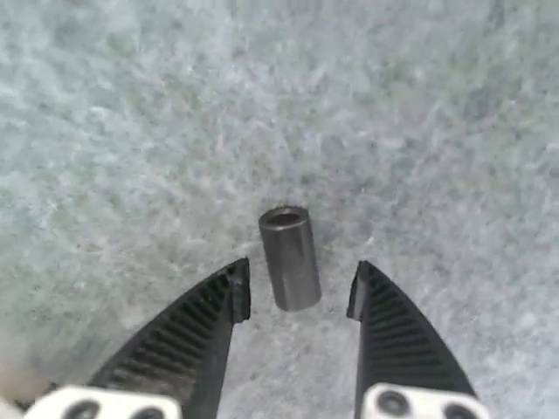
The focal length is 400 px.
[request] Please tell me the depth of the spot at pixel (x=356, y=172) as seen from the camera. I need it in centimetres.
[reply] 15 centimetres
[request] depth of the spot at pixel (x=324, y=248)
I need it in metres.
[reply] 0.16 metres
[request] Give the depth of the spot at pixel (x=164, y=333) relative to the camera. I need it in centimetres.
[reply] 9 centimetres
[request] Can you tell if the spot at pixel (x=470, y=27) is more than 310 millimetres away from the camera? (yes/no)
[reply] No
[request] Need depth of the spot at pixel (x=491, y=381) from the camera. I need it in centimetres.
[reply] 20 centimetres
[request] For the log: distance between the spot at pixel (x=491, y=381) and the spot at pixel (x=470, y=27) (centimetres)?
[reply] 17 centimetres
